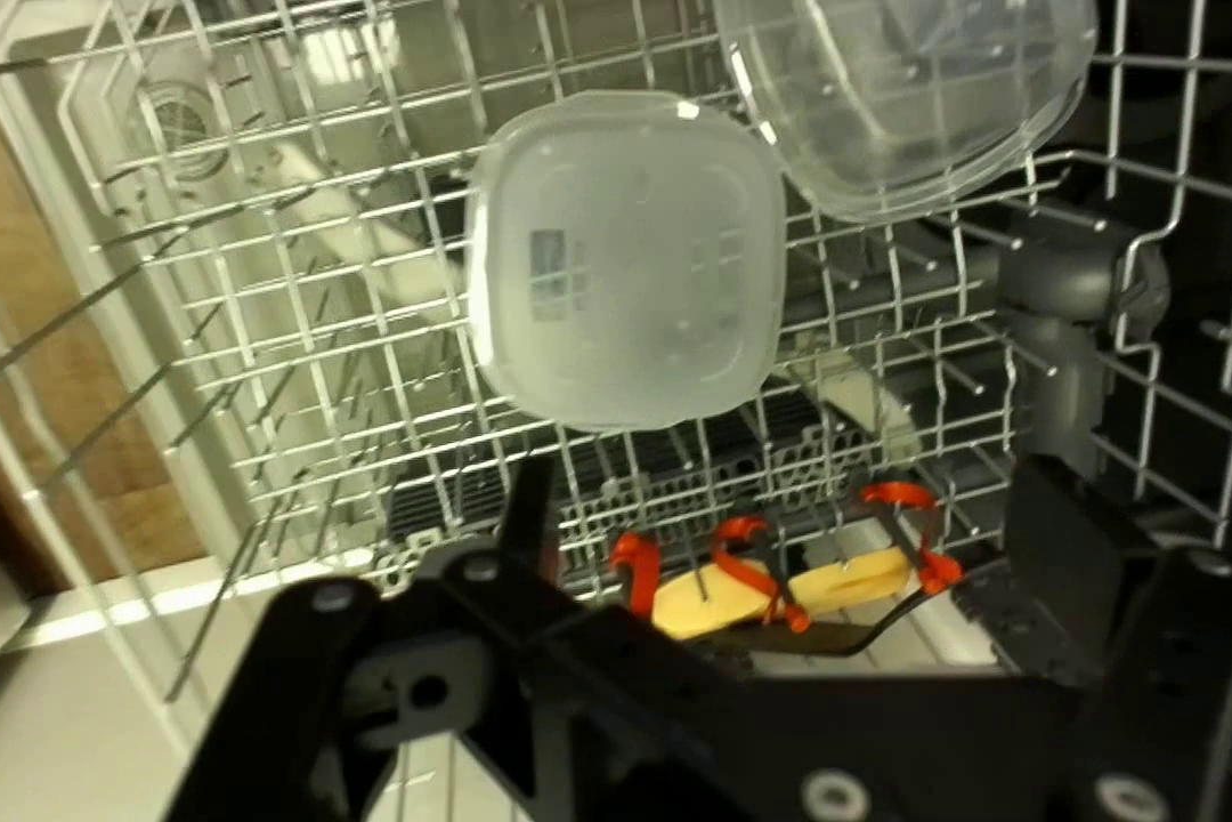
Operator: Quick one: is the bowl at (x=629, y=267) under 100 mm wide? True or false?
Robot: False
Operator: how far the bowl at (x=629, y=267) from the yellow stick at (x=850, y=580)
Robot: About 302 mm
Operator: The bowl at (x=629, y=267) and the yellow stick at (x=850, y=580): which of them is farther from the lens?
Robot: The yellow stick
